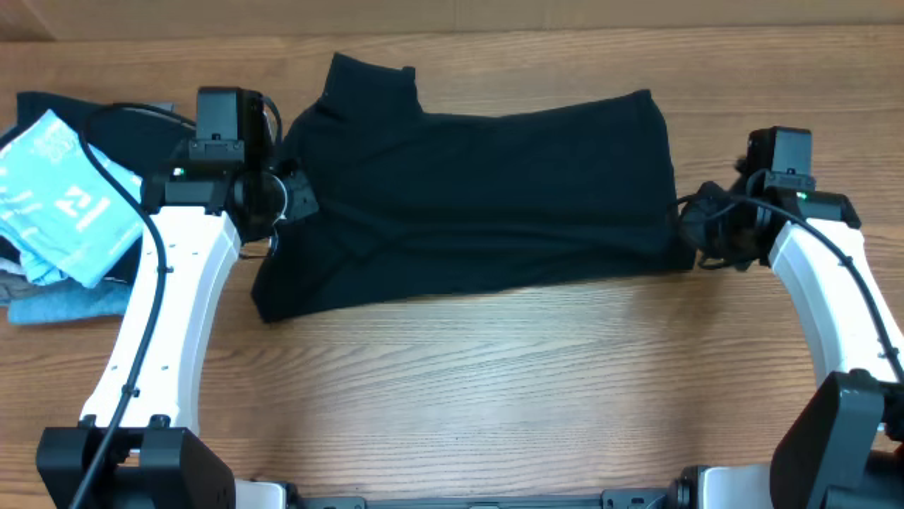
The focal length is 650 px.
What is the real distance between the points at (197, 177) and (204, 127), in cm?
7.6
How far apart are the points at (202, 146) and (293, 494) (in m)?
0.387
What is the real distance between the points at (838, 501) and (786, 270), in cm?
20.3
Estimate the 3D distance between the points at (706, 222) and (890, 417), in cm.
33.5
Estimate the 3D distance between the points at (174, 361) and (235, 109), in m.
0.245
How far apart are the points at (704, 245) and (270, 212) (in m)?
0.495
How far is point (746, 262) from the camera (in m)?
0.767
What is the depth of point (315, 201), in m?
0.700
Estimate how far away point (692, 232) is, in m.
0.761
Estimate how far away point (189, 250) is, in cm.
48.4
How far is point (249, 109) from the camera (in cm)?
60.0
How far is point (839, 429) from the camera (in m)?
0.422
